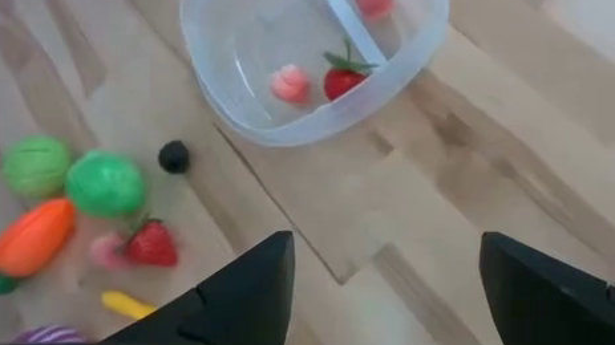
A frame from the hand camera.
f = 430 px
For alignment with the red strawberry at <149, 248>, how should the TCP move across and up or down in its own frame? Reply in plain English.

Move the gripper 157 millimeters to the left and 95 millimeters down.

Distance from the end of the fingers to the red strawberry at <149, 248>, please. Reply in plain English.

249 millimeters.

